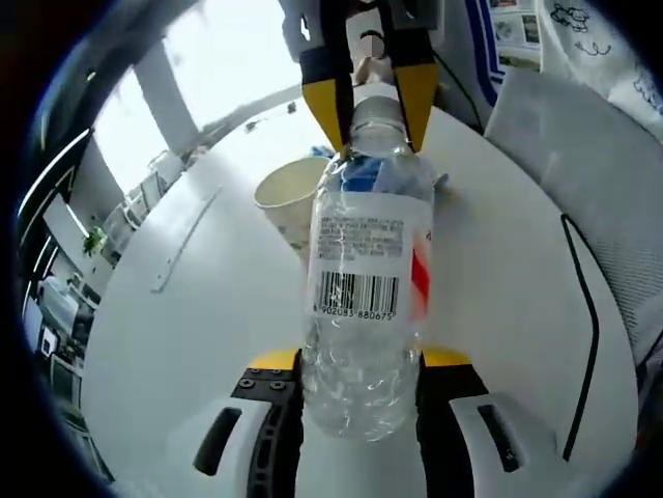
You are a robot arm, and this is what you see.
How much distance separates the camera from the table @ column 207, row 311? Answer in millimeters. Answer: 200
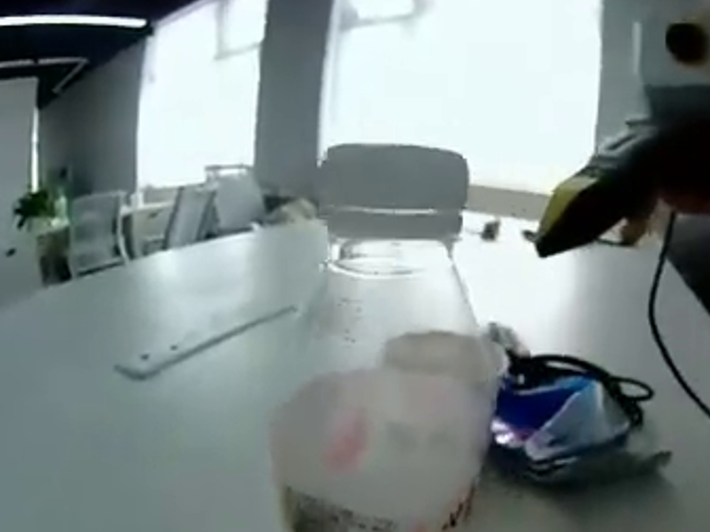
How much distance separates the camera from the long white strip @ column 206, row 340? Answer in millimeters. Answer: 469
